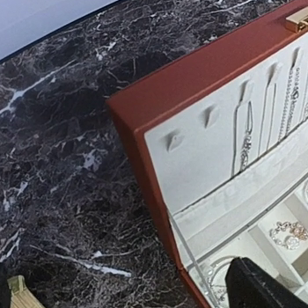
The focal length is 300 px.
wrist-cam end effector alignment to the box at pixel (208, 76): right 2 inches; up 2 inches
